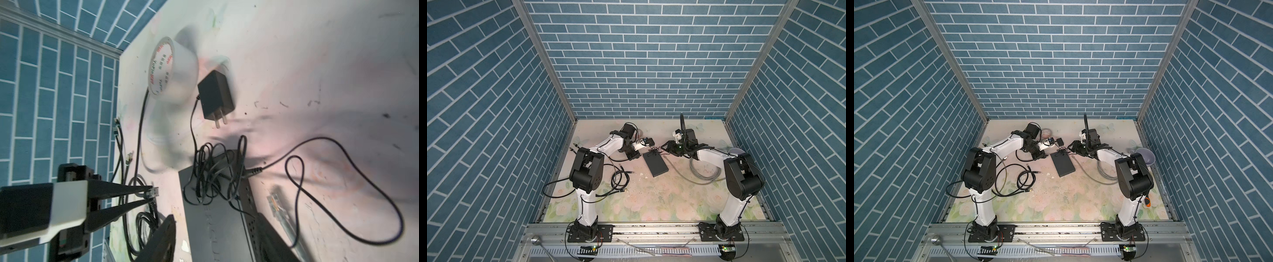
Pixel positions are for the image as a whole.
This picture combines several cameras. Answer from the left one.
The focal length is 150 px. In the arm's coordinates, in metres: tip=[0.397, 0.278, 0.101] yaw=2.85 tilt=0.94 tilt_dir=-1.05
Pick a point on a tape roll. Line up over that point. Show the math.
Tape roll: pixel (172, 74)
Spot straight below the gripper: (266, 196)
Offset right in the image: about -0.113 m
Offset up in the image: about 0.149 m
Image right, in the arm's axes = (cos(yaw), sin(yaw)) = (cos(2.85), sin(2.85)) = (-0.958, 0.287)
Image up, in the arm's axes = (-sin(yaw), cos(yaw)) = (-0.287, -0.958)
Move = offset right * image right + offset up * image up = -0.113 * (-0.958, 0.287) + 0.149 * (-0.287, -0.958) = (0.065, -0.175) m
New position = tip + move = (0.397, 0.278) + (0.065, -0.175) = (0.462, 0.103) m
Length of the move = sqrt(0.065^2 + (-0.175)^2) = 0.187 m
Lined up before the move (within 0.02 m)? 0.187 >= 0.02, so no
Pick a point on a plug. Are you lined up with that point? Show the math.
Plug: pixel (154, 192)
Spot straight below the gripper: (266, 196)
Offset right in the image: about -0.146 m
Offset up in the image: about -0.010 m (as if seen from straight overhead; perspective puts the point's pixel above the landing spot)
Image right, in the arm's axes = (cos(yaw), sin(yaw)) = (cos(2.85), sin(2.85)) = (-0.958, 0.287)
Image up, in the arm's axes = (-sin(yaw), cos(yaw)) = (-0.287, -0.958)
Move = offset right * image right + offset up * image up = -0.146 * (-0.958, 0.287) + (-0.010) * (-0.287, -0.958) = (0.143, -0.032) m
New position = tip + move = (0.397, 0.278) + (0.143, -0.032) = (0.540, 0.246) m
Length of the move = sqrt(0.143^2 + (-0.032)^2) = 0.147 m
Lined up (within 0.02 m)? 0.147 >= 0.02, so no
